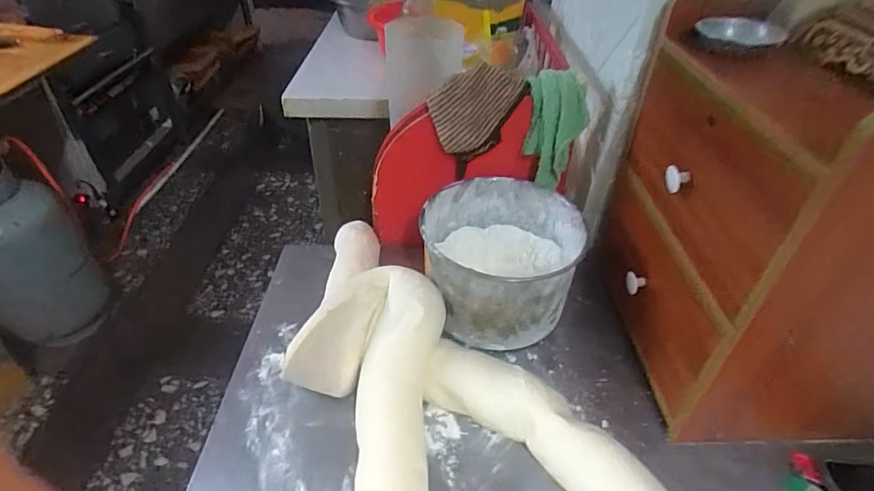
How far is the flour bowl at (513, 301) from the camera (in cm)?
65.6
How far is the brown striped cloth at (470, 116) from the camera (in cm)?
63.2
